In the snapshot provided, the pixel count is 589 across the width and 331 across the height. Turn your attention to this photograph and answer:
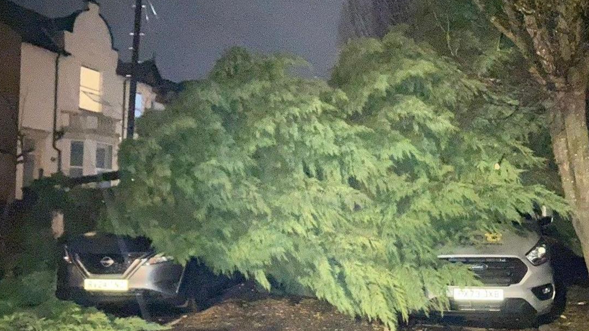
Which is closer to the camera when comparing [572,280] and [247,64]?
[247,64]

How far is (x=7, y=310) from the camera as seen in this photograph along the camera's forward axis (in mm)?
7857

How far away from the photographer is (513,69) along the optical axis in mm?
8557

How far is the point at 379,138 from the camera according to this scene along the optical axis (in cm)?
851

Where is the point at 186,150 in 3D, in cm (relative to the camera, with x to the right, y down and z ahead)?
(-141, -20, 845)

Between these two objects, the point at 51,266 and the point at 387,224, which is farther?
the point at 51,266

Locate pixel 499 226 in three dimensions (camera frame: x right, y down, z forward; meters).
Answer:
(2.71, 0.80, 8.43)

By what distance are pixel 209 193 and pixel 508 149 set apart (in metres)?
4.02

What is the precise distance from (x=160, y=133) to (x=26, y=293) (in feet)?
10.5

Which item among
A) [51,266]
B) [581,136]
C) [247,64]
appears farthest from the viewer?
[51,266]

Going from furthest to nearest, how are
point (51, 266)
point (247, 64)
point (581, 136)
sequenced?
point (51, 266) → point (247, 64) → point (581, 136)

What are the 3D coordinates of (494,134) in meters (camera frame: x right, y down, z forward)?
(2.73, -0.42, 8.75)

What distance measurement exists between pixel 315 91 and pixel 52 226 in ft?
20.9

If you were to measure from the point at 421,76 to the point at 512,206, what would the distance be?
2.07 m

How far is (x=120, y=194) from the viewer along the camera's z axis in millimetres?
8781

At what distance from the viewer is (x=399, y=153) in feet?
27.5

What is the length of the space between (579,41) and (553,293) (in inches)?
122

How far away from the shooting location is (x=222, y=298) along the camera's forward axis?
9.98m

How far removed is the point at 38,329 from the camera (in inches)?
277

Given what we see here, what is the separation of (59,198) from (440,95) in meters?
7.27

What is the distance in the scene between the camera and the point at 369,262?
26.8 feet

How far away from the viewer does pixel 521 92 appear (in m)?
8.18

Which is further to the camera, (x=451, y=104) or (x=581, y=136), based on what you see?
(x=451, y=104)
